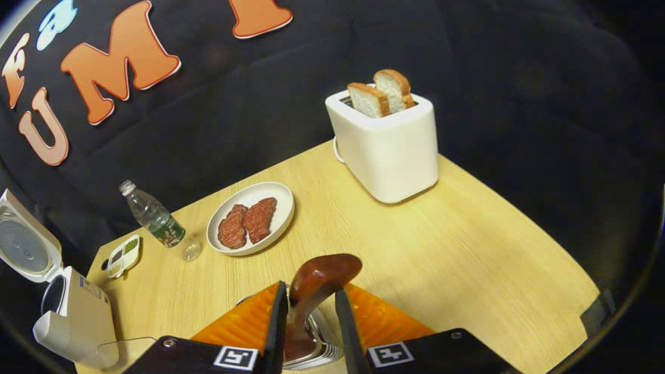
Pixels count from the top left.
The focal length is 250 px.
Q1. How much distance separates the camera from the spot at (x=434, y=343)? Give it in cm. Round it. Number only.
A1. 7

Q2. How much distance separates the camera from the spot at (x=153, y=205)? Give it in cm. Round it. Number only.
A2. 35

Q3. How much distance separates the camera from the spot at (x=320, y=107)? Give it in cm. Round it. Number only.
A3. 66

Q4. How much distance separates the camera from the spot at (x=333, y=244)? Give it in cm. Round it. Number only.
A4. 36

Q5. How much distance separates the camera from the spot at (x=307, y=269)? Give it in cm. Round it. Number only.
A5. 11

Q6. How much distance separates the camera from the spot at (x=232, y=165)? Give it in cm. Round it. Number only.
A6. 68

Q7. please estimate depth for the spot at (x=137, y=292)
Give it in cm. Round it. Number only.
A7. 37

